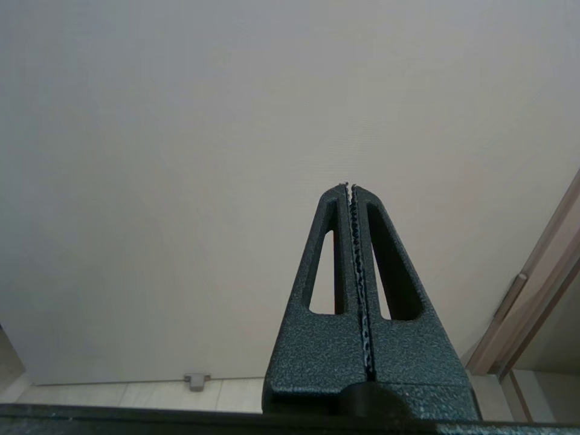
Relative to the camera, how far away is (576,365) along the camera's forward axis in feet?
2.443

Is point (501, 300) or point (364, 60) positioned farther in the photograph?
point (501, 300)

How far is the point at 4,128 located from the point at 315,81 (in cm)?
39.4

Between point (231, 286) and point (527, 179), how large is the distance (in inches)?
19.53

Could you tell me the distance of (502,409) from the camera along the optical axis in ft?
2.550

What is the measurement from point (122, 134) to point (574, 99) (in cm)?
58.2

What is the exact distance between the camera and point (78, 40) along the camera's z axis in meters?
0.430

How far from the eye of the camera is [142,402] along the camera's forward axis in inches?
31.16

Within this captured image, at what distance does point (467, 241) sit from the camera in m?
0.611

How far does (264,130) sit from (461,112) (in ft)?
0.831

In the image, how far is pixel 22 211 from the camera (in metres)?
0.572

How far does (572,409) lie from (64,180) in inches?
38.60

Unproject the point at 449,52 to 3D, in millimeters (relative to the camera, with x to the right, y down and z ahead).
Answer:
(186, -193, 436)

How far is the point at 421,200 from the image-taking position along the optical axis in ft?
1.839

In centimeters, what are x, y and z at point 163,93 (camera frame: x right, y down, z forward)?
(-15.2, -14.8, 46.5)

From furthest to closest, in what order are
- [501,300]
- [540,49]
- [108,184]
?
[501,300] → [108,184] → [540,49]

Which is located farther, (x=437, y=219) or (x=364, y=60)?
(x=437, y=219)

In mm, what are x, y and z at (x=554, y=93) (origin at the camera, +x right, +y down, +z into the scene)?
(335, -158, 464)

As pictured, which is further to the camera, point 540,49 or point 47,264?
point 47,264

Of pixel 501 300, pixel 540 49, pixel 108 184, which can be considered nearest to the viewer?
pixel 540 49

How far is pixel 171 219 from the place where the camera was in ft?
1.893

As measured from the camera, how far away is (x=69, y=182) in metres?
0.541

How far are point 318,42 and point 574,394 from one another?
834 millimetres
